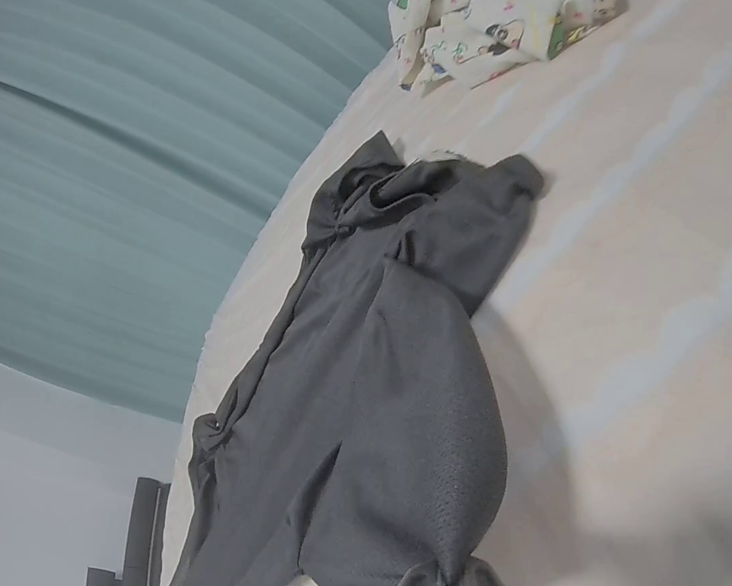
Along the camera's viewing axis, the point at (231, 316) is 101.1 cm out.
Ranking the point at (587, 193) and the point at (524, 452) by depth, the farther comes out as the point at (587, 193).
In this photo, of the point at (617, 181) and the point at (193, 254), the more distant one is the point at (193, 254).
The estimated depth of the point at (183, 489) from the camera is 71.1 cm.
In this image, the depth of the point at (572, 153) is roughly 16.8 cm.
